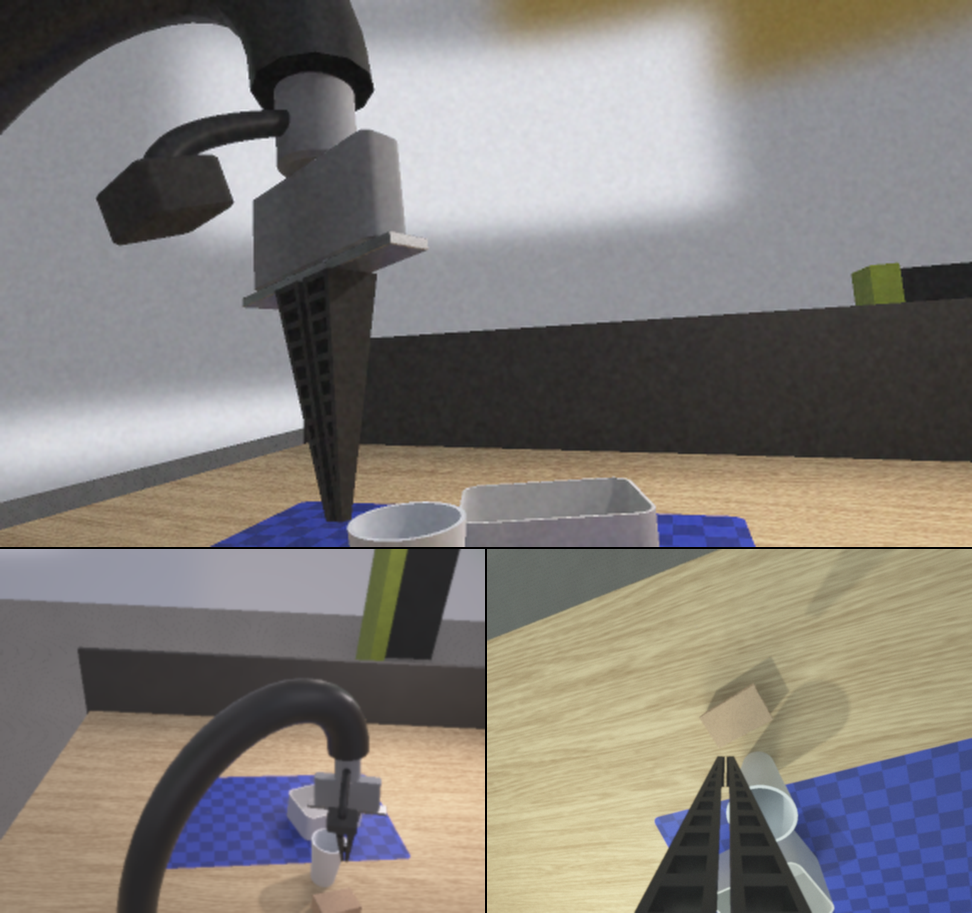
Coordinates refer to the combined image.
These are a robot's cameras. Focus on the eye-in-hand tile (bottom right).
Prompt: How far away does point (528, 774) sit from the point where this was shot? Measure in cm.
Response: About 35.2cm from the camera.

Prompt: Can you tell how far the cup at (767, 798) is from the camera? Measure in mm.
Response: That's 252mm.

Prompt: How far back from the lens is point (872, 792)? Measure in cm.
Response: Its depth is about 28.1cm.

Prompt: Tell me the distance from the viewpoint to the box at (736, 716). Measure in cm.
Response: 23.5cm from the camera.

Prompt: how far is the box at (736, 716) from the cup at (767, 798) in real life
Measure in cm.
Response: roughly 11.9cm

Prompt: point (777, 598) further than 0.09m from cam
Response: Yes

